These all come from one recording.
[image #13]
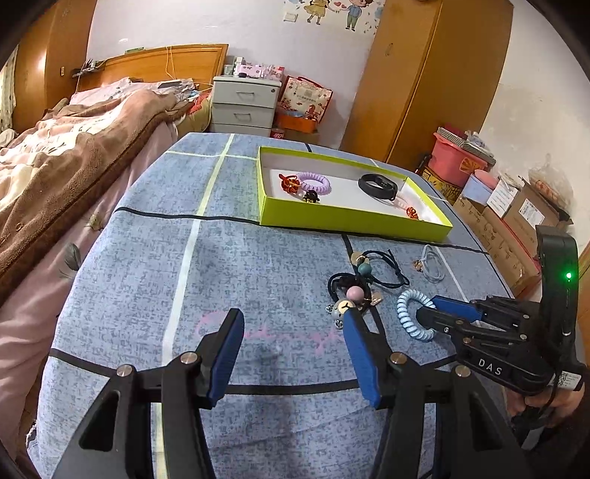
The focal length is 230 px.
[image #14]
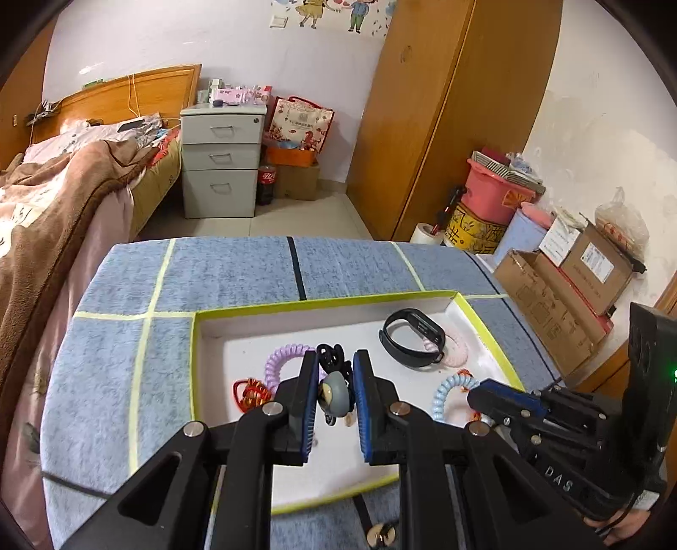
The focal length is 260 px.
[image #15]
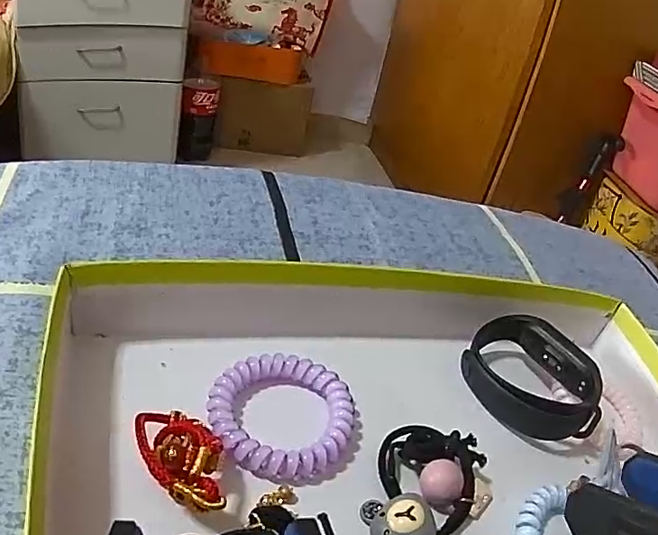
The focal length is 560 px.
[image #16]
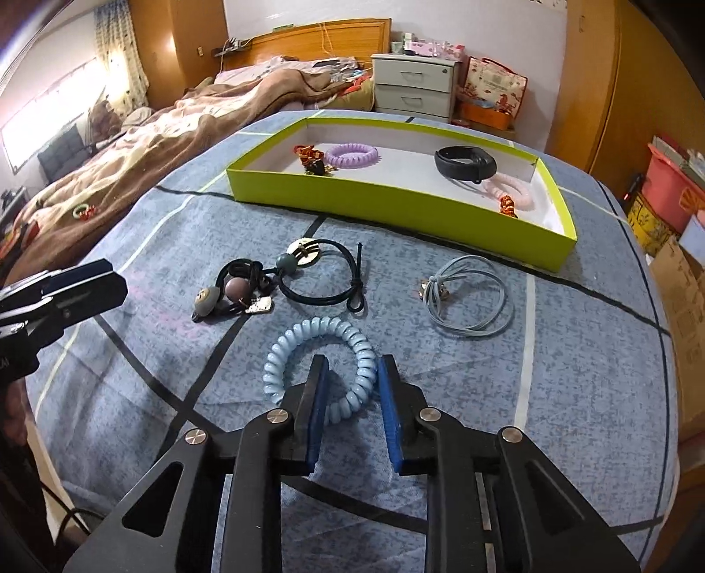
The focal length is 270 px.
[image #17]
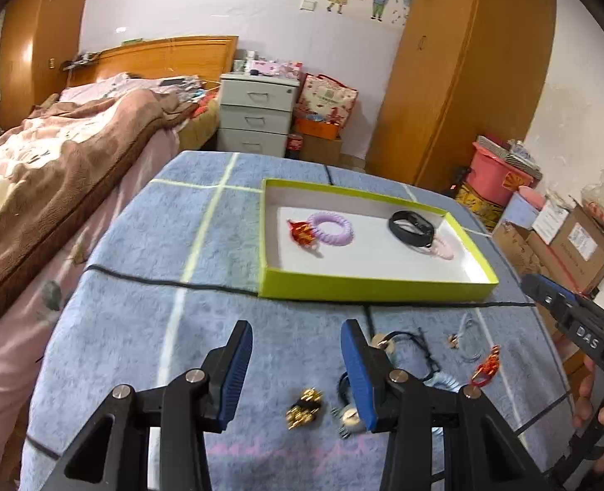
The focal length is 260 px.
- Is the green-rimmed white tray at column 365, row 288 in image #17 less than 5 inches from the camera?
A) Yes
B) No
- B)
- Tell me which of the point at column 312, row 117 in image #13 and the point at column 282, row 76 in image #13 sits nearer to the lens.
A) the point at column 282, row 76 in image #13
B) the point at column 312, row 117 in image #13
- A)
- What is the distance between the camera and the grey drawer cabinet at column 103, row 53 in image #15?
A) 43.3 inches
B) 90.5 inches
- A)
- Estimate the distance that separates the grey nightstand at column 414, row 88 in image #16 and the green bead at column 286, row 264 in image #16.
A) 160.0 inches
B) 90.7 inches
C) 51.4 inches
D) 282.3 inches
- C)
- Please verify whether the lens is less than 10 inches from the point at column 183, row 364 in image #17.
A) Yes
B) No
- A)
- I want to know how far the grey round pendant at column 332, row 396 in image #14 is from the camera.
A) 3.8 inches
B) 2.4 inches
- A)
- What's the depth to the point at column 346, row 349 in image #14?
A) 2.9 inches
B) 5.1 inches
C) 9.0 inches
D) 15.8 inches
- C)
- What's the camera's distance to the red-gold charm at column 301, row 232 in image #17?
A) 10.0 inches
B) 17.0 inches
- A)
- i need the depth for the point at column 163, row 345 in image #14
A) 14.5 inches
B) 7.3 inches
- B)
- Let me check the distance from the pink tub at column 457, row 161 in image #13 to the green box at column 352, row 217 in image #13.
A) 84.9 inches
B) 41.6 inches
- B)
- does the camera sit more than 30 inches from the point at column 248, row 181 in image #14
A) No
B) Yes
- B)
